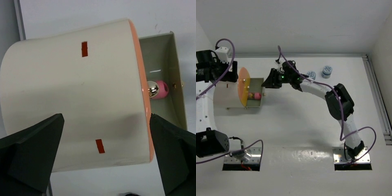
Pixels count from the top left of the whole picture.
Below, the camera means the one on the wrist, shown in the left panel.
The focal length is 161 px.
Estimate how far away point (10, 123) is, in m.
0.187
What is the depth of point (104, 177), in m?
0.431
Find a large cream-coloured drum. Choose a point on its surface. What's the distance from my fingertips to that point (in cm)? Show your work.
Where the fingertips would meet: pixel (105, 117), depth: about 14.9 cm
Large cream-coloured drum: pixel (74, 102), depth: about 17.6 cm
Forward = object depth - fingertip depth = 17.6 - 14.9 = 2.7 cm
Right of the fingertips: about -3.5 cm
Down from the fingertips: about -1.4 cm
Distance = sqrt(forward^2 + right^2 + down^2) = sqrt(2.7^2 + (-3.5)^2 + (-1.4)^2) = 4.6 cm
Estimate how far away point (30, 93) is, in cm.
18.1
